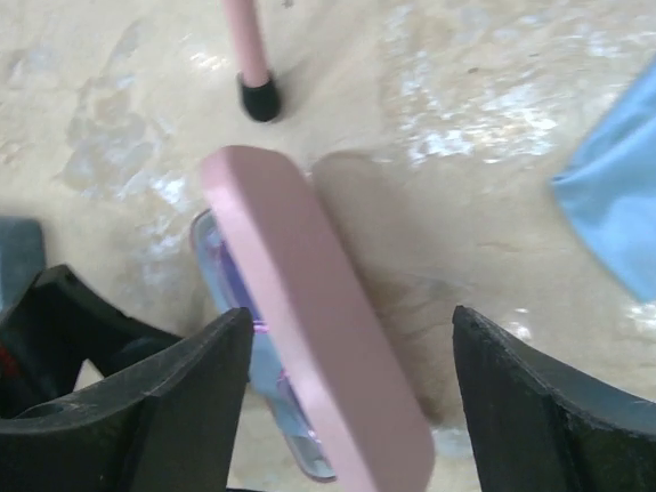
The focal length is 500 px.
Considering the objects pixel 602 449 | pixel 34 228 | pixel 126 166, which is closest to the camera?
pixel 602 449

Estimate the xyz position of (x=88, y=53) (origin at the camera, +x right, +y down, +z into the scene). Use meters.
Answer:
(-0.147, -0.118, 0.313)

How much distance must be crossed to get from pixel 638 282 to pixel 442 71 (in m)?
0.125

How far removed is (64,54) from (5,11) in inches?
2.37

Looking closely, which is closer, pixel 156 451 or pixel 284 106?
pixel 156 451

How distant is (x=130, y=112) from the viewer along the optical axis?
1.001ft

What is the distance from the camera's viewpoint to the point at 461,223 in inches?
9.06

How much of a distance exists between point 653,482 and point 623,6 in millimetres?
204

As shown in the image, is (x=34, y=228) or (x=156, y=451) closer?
(x=156, y=451)

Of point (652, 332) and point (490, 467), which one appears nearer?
point (490, 467)

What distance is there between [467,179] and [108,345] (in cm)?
20.0

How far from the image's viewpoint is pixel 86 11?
1.015 ft

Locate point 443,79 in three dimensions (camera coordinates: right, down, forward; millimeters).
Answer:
(53, -76, 225)

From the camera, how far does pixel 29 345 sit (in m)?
0.226

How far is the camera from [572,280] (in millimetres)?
213

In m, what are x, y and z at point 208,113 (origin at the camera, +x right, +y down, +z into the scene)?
(-0.066, -0.074, 0.282)

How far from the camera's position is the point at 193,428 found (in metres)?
0.100

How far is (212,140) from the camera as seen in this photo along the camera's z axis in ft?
0.927

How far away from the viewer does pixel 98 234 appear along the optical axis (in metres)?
0.331

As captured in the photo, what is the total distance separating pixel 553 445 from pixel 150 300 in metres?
0.287

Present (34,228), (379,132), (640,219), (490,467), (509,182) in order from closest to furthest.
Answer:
1. (490,467)
2. (640,219)
3. (509,182)
4. (379,132)
5. (34,228)

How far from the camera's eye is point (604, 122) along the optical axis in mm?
197
